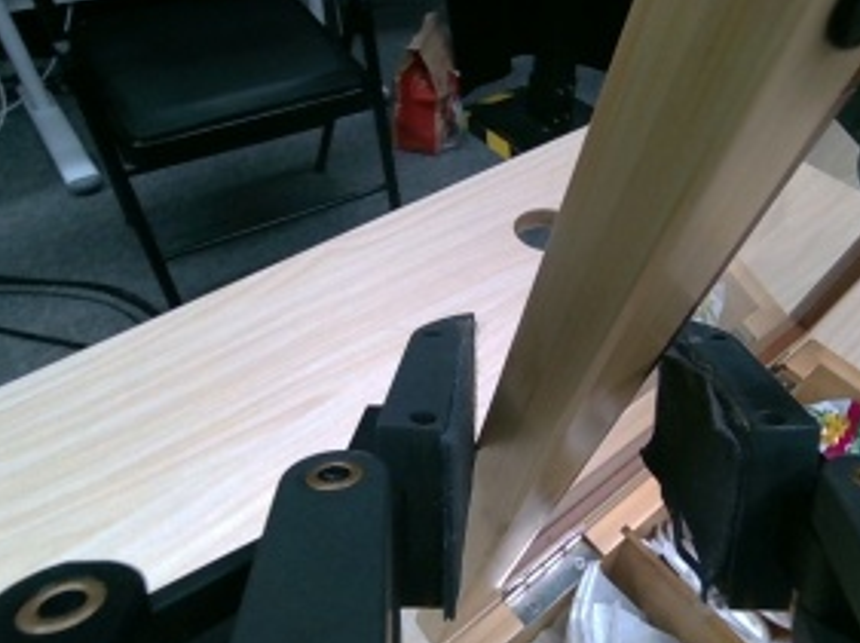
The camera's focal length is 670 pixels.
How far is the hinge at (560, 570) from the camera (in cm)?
24.3
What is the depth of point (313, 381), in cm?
37.8
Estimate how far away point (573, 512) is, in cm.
24.4
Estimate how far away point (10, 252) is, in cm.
131.4
